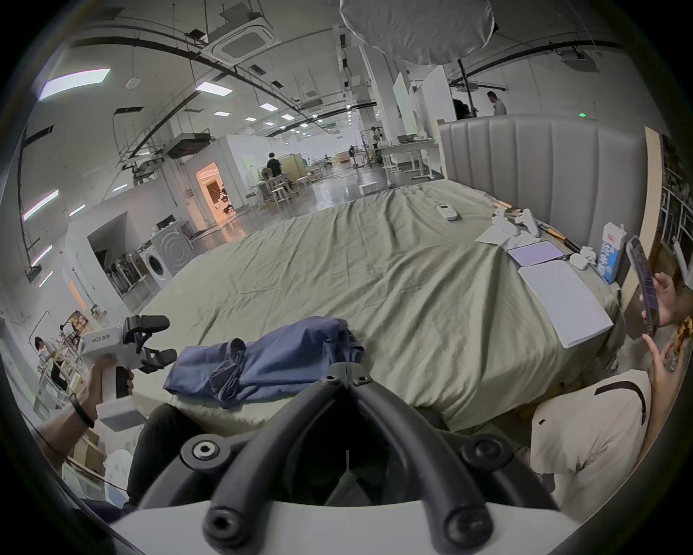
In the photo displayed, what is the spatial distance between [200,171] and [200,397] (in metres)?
8.78

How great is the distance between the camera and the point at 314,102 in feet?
18.95

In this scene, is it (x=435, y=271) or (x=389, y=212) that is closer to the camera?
(x=435, y=271)

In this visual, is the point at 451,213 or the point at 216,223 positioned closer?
the point at 451,213

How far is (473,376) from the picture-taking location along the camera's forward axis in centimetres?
22.7

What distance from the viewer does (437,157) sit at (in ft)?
9.83

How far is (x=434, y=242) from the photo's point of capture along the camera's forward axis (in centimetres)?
53.1

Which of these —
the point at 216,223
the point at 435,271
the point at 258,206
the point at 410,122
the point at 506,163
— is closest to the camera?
the point at 435,271

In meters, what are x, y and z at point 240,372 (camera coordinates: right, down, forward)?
(-0.190, 0.170, 0.311)

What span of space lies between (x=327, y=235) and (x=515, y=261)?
632mm

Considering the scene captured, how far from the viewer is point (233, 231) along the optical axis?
441.8 cm

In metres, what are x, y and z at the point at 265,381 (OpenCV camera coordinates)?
(-0.131, 0.167, 0.288)

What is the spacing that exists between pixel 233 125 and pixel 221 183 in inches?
93.42

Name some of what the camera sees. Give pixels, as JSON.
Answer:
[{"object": "phone", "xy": [643, 279]}]

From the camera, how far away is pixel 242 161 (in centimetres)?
611.5

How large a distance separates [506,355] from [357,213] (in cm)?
83.1

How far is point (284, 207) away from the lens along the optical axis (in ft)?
14.89

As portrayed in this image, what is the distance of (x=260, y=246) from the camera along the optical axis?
93.6 cm
